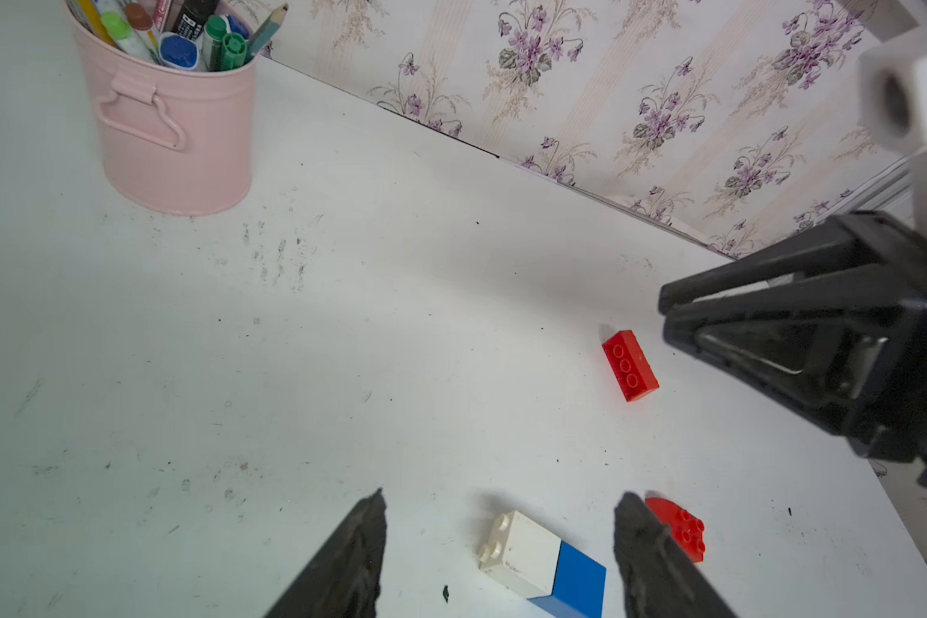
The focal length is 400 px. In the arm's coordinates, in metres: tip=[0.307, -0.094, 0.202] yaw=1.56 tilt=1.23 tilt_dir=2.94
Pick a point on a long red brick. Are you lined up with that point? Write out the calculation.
Long red brick: at (631, 364)
Spot straight below the gripper: (337, 598)
Gap right in the image: about 0.247 m
Gap up in the image: about 0.196 m
Image right, in the arm's axes = (cos(yaw), sin(yaw)) = (cos(1.56), sin(1.56)) = (0.011, 1.000)
Image up, in the arm's axes = (-sin(yaw), cos(yaw)) = (-1.000, 0.011)
Move = gap right * image right + gap up * image up = 0.247 * (0.011, 1.000) + 0.196 * (-1.000, 0.011) = (-0.193, 0.249) m
Goal = tip + move = (0.307, -0.094) + (-0.193, 0.249) = (0.114, 0.155) m
Length of the move = sqrt((-0.193)^2 + 0.249^2) = 0.315 m
Lined up (within 0.02 m)? 0.315 >= 0.02, so no
